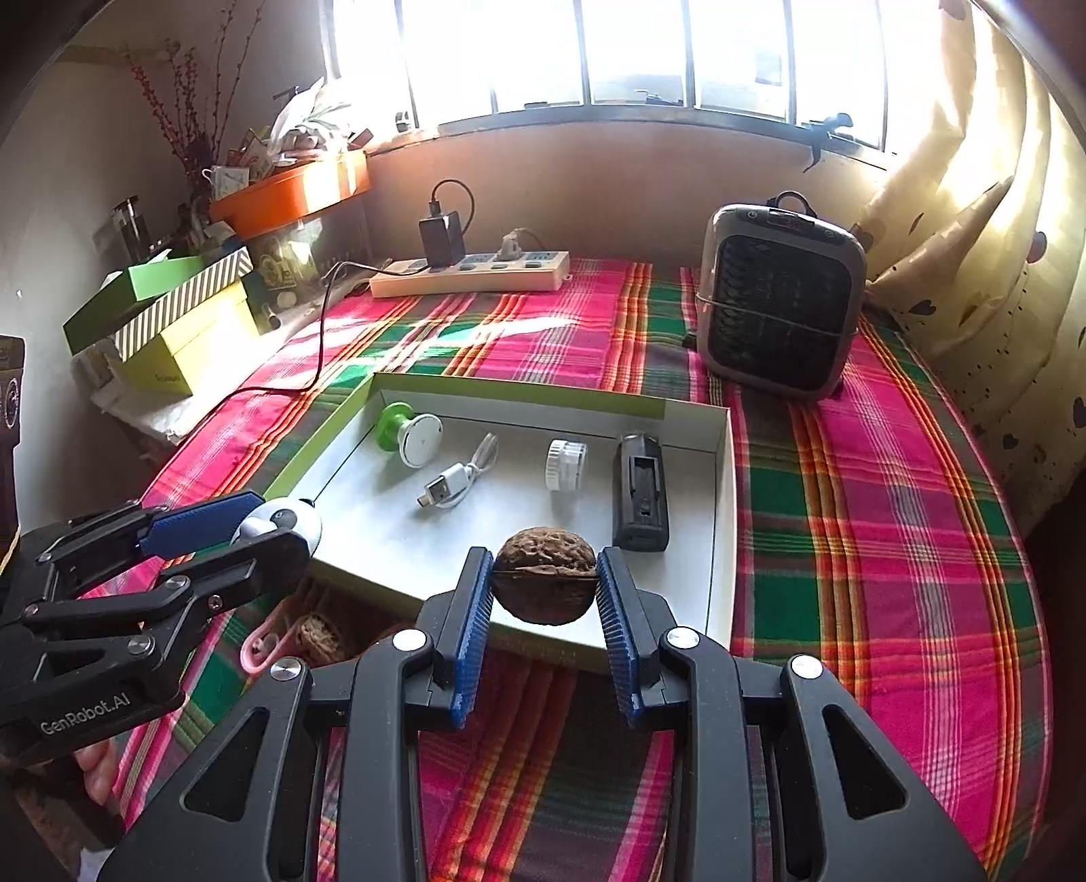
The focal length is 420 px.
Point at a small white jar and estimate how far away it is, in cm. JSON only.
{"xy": [567, 465], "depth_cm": 21.3}
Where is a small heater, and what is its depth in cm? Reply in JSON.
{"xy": [781, 313], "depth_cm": 23.1}
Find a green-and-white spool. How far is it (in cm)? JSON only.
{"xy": [408, 431], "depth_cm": 23.4}
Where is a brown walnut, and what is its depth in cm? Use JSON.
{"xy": [545, 584], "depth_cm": 10.8}
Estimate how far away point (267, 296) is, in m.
0.559
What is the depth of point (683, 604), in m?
0.175
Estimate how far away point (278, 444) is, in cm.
29.4
